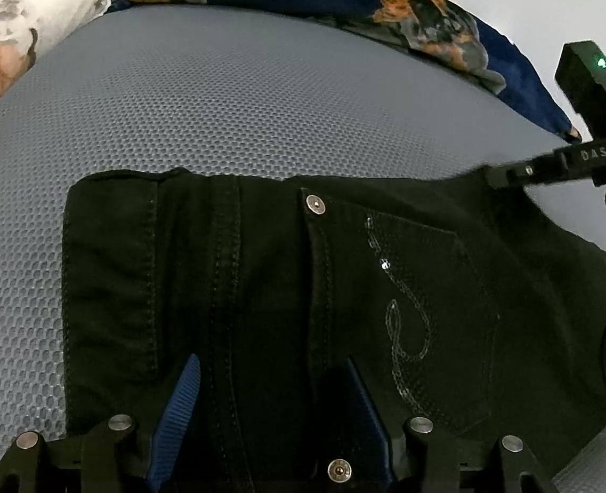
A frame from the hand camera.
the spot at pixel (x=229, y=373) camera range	4 inches
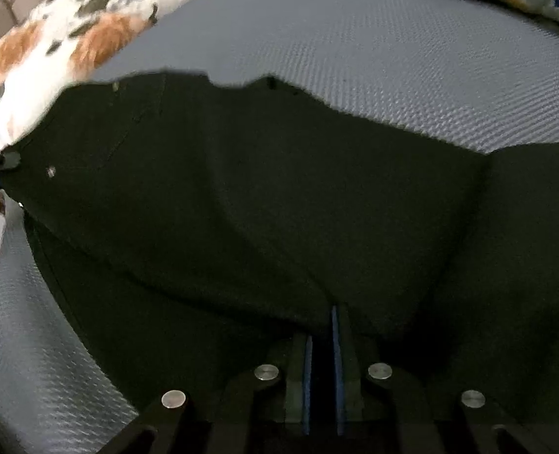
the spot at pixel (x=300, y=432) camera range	2 inches
